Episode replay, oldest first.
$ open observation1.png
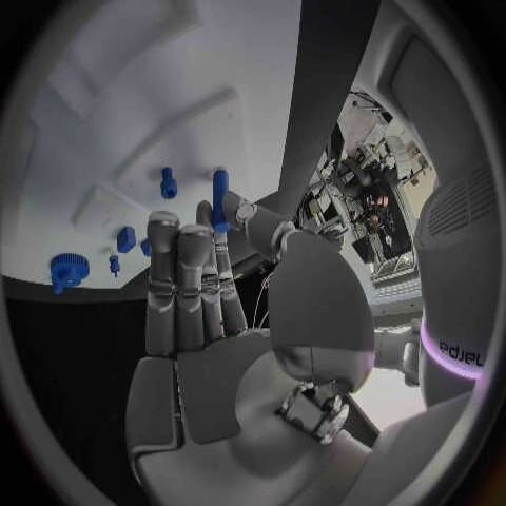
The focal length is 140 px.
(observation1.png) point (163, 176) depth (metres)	0.100
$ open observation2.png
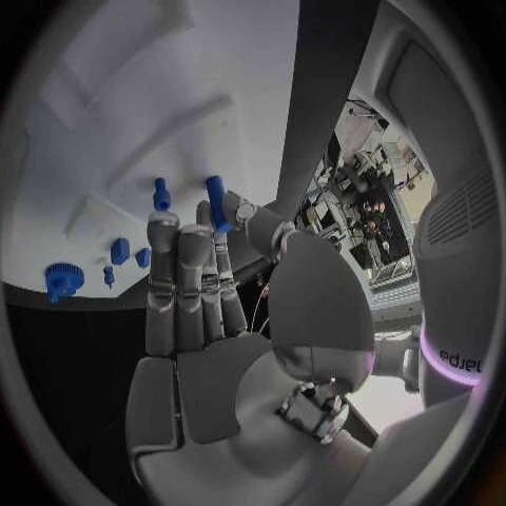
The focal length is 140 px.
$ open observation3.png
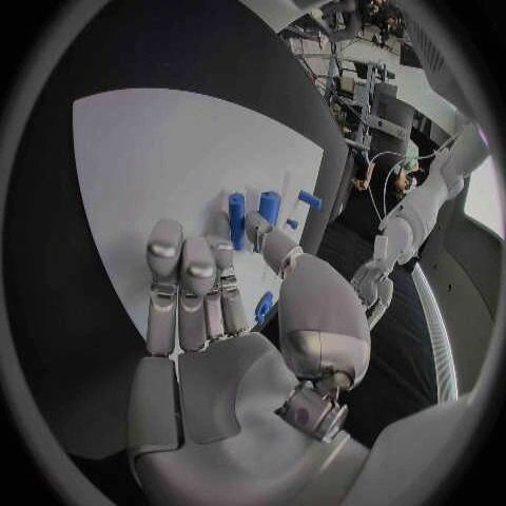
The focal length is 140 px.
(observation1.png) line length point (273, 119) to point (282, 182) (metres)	0.125
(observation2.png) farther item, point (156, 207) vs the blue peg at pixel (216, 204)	blue peg at pixel (216, 204)
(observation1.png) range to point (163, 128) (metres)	0.076
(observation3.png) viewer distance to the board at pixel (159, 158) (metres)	0.083
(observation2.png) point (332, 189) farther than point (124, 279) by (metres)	2.081
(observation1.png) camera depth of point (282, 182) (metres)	0.238
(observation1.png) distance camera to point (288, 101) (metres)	0.104
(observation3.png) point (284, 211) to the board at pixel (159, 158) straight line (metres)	0.206
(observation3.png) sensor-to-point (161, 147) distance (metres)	0.081
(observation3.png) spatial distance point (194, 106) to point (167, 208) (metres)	0.069
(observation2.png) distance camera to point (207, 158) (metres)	0.111
